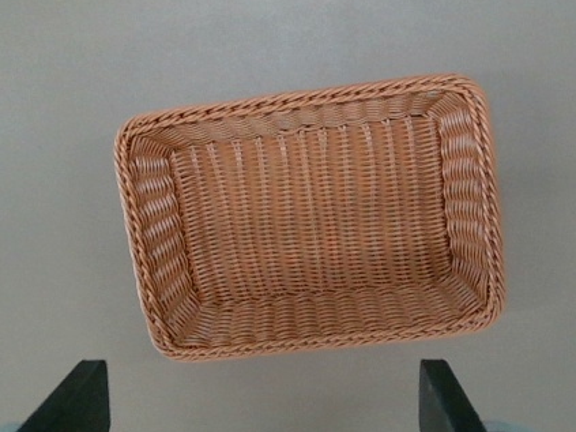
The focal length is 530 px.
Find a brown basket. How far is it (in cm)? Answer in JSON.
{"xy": [326, 217], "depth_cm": 54.4}
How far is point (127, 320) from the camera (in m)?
0.574
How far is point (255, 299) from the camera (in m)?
0.559
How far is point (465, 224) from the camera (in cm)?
51.4
